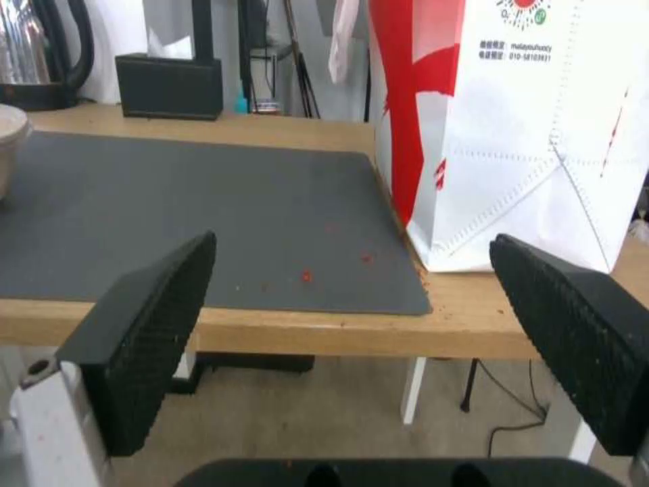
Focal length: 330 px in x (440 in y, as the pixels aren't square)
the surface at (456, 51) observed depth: 271mm
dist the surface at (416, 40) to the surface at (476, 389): 1375mm
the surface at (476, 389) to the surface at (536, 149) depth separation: 1105mm
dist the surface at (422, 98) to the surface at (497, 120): 67mm
